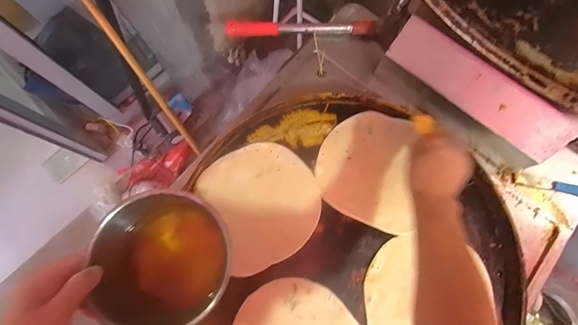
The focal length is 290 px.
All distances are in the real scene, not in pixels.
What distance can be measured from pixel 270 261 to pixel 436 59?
0.46 m

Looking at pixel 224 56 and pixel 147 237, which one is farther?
pixel 224 56

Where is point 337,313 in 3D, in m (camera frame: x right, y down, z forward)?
(0.079, 0.246, 0.468)

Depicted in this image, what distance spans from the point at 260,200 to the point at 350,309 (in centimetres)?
23.7

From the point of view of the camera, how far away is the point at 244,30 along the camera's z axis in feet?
2.06

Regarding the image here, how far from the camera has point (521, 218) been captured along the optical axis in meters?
0.55

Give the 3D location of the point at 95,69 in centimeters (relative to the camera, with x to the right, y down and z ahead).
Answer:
(-82.7, -39.6, 122.8)

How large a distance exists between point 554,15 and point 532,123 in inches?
8.89

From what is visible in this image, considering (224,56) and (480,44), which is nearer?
(480,44)

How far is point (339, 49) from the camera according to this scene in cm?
63.0

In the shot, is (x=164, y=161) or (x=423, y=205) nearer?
(x=423, y=205)

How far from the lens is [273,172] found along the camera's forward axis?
1.709ft

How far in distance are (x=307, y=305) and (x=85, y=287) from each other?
315 mm

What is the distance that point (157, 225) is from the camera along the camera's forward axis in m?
0.41

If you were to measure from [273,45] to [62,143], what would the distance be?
34.63 inches

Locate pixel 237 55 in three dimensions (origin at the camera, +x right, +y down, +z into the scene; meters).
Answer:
(-0.216, -0.454, 1.215)

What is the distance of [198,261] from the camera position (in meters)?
0.40

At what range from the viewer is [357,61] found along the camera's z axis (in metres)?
0.64

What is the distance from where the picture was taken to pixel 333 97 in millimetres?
540

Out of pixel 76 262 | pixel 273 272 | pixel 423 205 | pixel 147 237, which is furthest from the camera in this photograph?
pixel 273 272

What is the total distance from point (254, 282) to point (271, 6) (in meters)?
1.06

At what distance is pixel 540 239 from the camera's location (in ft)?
1.77

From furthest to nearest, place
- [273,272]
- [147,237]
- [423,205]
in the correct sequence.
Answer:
[273,272] → [147,237] → [423,205]
